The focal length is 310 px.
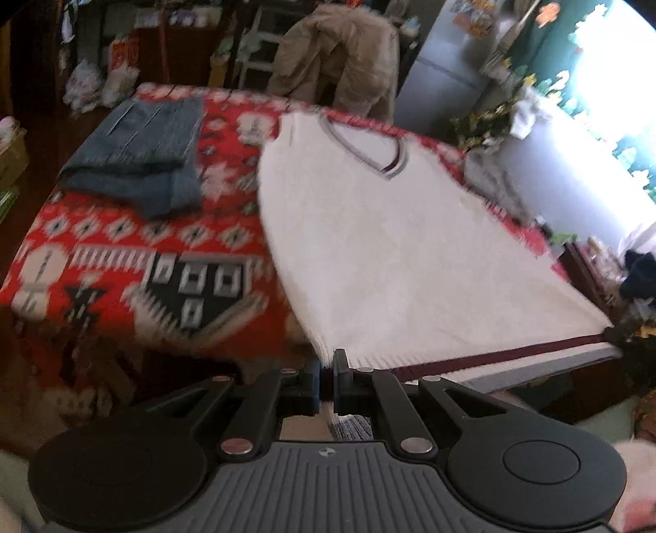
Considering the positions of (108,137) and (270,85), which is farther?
(270,85)

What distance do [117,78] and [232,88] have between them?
29.75 inches

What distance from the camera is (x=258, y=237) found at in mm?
321

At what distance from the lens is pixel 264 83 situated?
165.8 centimetres

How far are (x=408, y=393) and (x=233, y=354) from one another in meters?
0.199

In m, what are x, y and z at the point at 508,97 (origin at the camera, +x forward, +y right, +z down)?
(1.249, 1.014, -1.063)

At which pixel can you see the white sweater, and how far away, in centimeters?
[394,246], 33.3 centimeters

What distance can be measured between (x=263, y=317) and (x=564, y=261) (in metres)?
0.958

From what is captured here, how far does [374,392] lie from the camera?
9.0 centimetres

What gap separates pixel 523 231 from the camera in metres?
0.588

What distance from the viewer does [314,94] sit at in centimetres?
114.7

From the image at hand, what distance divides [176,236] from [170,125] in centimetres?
20.3

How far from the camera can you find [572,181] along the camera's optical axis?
99.0cm

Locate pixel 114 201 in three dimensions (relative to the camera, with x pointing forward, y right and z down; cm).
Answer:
(28.2, -25.0, -9.9)

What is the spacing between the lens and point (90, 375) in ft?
1.097

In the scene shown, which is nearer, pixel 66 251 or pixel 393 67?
pixel 66 251

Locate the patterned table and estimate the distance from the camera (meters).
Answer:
(123,254), 0.252 meters

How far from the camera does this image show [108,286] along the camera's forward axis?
227 millimetres

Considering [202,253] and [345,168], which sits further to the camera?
[345,168]
